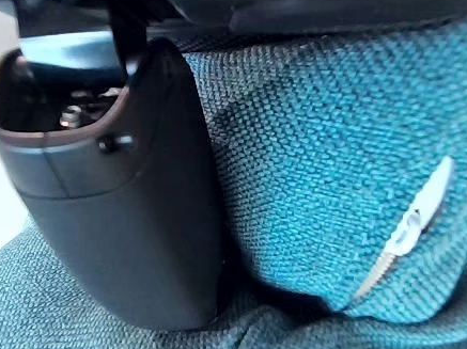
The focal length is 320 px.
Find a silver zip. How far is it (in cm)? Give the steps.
Position in the image: (406, 236)
Edges: (372, 289), (453, 160)
Apparent span = sqrt((453 - 372)**2 + (289 - 160)**2) = 152 px
Real span ~ 2.9 cm
Depth = focal length * real span / apparent span = 320 * 2.9 / 152 = 6.1 cm
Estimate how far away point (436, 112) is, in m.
0.06
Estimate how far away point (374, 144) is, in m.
0.06
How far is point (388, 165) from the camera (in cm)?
6.0
